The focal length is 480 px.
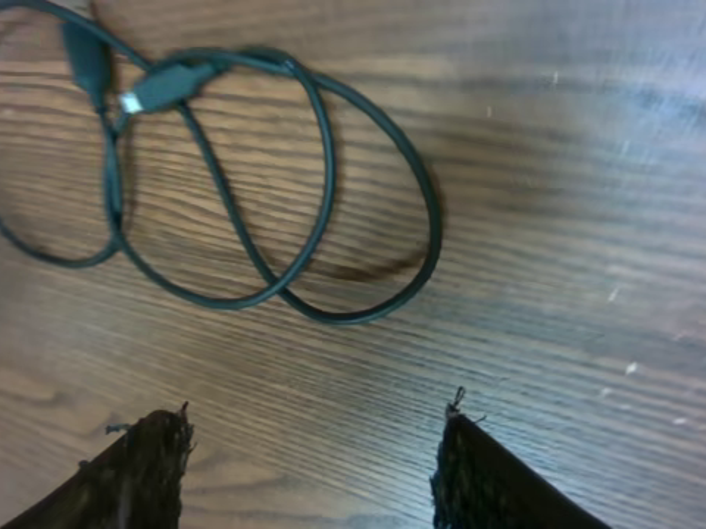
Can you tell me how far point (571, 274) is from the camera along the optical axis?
0.149 metres

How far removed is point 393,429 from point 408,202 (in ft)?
0.275

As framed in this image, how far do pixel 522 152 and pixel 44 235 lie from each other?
8.40 inches

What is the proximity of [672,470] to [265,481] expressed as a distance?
0.481 feet

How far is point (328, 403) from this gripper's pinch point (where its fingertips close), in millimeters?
92

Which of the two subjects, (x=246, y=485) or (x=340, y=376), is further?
(x=246, y=485)

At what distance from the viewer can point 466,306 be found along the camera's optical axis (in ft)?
0.527

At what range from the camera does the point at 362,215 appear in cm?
16.6

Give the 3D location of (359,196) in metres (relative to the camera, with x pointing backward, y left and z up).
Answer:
(-0.165, -0.002, 0.024)

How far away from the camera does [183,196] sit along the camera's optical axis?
18.9 centimetres

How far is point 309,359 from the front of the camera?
18.4cm

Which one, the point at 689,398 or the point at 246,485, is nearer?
the point at 689,398

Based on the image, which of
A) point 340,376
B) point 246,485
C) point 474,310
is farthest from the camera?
point 246,485

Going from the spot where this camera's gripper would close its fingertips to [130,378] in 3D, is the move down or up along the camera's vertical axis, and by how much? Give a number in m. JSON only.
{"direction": "down", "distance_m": 0.019}

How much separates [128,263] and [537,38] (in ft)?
0.583

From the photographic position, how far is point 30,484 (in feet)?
0.854

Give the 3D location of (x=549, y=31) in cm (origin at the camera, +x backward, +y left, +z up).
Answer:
(-13.9, -5.5, 6.6)

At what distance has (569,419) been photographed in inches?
6.18

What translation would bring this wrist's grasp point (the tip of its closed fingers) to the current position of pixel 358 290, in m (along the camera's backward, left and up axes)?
(-0.077, -0.009, 0.025)

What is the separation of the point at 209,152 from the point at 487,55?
4.06 inches

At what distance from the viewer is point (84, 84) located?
0.187m

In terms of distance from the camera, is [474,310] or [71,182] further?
[71,182]

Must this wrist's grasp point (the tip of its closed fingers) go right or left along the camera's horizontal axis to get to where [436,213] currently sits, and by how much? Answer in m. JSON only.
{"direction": "right", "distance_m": 0.034}

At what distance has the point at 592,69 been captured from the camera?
0.137m

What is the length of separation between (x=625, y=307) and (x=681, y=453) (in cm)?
4.7

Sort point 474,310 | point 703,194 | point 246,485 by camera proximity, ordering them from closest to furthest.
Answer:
1. point 703,194
2. point 474,310
3. point 246,485

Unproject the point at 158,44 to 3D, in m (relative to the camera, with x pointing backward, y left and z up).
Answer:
(-0.180, 0.076, 0.086)
